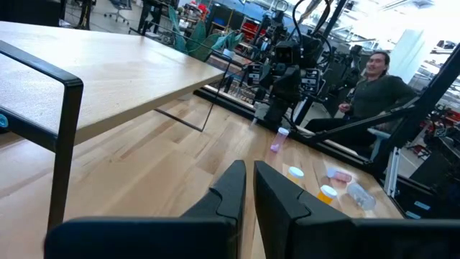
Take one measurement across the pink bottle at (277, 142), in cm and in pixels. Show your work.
Real size ≈ 6.6 cm
Edge pixels: (273, 151), (284, 128)
Size in the image = √((284 − 273)² + (151 − 128)²) = 25 px
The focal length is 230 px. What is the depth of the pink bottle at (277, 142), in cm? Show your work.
Distance from the camera = focal length × real size ÷ size in the image = 230 × 6.6 ÷ 25 = 60.7 cm
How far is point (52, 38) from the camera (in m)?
0.26
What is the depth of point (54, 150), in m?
0.13
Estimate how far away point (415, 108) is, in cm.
65.5
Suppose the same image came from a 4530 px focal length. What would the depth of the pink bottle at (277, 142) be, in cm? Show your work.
Distance from the camera = focal length × real size ÷ size in the image = 4530 × 6.6 ÷ 25 = 1195.9 cm
